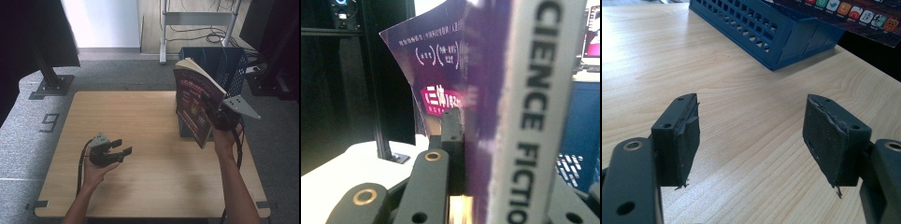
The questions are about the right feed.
Please report the distance between the lens and the basket at (775, 32). Report lengths in meters. Round it.
0.32 m
which is deeper the spot at (714, 37) or the spot at (663, 134)
the spot at (714, 37)
In this photo, does the spot at (726, 72) lie less than 0.7 m from the point the shot was taken from?
yes
